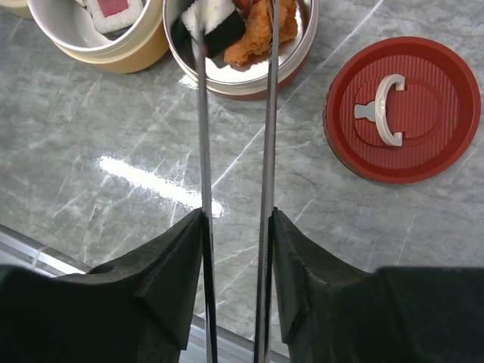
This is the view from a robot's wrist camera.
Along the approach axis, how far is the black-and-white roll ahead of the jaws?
154 mm along the approach axis.
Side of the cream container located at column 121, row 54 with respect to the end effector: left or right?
left
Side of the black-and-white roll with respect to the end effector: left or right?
Left, no doubt.
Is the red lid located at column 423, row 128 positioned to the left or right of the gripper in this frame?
Easy: right.
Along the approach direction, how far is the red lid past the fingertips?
Approximately 100 mm.
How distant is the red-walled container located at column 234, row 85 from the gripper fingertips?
It measures 112 mm.
